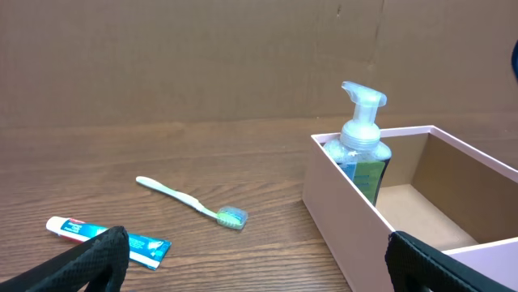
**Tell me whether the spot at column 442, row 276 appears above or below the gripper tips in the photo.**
The spot at column 442, row 276 appears below the gripper tips in the photo.

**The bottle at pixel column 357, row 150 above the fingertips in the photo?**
Yes.

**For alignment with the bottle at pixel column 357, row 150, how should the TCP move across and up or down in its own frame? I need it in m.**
Move 0.110 m right and 0.061 m down.

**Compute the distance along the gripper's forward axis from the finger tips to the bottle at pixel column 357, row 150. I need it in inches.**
The bottle at pixel column 357, row 150 is 7.6 in ahead.

